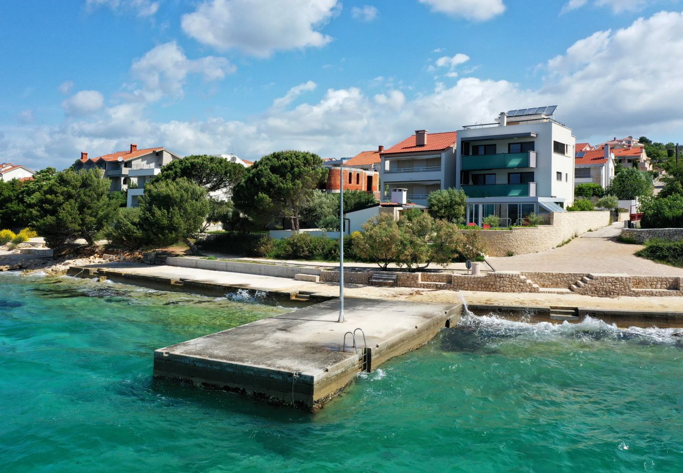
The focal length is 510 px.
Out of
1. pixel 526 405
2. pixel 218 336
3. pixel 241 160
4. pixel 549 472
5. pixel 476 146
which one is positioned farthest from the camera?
pixel 241 160

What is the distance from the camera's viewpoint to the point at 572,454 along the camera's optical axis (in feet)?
37.0

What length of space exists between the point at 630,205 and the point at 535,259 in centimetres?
2973

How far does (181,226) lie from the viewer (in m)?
39.1

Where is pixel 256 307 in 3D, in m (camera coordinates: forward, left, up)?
(26.08, 4.40, -3.64)

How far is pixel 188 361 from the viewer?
573 inches

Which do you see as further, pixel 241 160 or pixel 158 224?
pixel 241 160

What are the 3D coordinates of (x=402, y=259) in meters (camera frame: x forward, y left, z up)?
(29.00, -3.48, -1.34)

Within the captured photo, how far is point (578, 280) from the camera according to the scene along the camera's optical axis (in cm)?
2567

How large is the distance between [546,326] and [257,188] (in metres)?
26.9

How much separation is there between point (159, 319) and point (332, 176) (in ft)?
106

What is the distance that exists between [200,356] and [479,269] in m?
17.5

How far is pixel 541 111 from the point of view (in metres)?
46.2

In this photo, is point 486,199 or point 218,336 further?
point 486,199

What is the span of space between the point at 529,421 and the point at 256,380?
7102 mm

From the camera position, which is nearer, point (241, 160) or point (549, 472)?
point (549, 472)

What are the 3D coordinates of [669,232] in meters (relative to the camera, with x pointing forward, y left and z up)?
(32.66, -21.18, 0.25)

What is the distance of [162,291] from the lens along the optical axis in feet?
103

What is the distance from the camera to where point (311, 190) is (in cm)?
4369

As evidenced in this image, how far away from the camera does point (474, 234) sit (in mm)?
30266

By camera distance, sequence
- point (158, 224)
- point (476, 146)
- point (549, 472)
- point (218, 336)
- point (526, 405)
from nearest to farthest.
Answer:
1. point (549, 472)
2. point (526, 405)
3. point (218, 336)
4. point (158, 224)
5. point (476, 146)

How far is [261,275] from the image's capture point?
33750 mm

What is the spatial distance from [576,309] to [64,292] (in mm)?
28959
